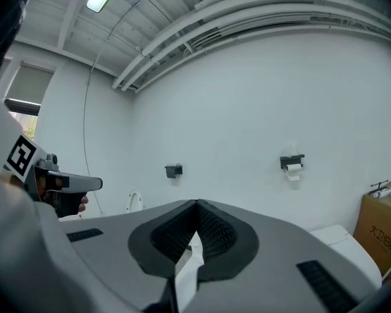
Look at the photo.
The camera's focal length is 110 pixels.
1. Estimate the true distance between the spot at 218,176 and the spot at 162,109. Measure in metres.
1.16
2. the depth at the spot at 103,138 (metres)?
1.40
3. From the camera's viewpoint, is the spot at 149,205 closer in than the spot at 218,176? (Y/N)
N
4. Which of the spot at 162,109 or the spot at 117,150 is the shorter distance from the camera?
spot at 162,109
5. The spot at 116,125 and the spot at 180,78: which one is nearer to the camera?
spot at 180,78
